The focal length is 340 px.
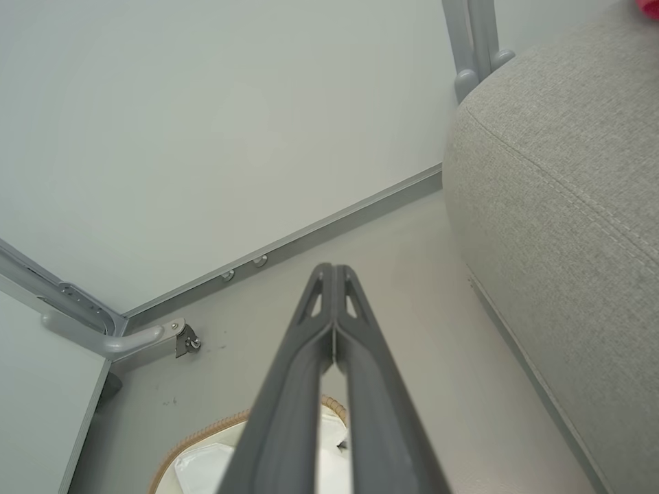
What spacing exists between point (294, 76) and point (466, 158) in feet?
1.156

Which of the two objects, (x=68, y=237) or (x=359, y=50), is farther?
(x=68, y=237)

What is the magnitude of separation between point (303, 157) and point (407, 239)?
0.891 ft

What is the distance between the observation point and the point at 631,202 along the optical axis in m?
0.193

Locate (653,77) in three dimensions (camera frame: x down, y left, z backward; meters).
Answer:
(-0.113, -0.217, -0.219)

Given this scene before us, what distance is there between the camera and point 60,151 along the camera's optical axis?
0.574 meters

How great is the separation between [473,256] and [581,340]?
18.2cm

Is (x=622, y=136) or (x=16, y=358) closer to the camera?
(x=622, y=136)

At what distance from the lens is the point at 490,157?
0.991ft

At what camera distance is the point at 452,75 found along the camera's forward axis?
1.946 ft

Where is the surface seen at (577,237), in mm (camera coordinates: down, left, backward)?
(-6, -159, -216)

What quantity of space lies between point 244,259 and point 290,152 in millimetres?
293

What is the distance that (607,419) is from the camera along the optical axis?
0.725ft

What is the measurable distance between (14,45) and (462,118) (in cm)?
63.5

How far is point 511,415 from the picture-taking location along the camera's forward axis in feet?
1.414

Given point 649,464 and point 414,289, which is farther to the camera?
point 414,289

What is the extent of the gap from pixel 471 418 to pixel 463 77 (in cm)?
54.5

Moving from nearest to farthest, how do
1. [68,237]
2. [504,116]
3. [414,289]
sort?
[504,116] → [414,289] → [68,237]

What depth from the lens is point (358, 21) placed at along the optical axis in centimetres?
52.0

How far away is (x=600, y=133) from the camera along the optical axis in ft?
0.735

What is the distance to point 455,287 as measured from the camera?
589 mm

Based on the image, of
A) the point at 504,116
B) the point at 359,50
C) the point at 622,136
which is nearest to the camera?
the point at 622,136

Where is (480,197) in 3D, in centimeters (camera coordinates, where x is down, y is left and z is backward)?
(-4.6, -14.1, -31.6)
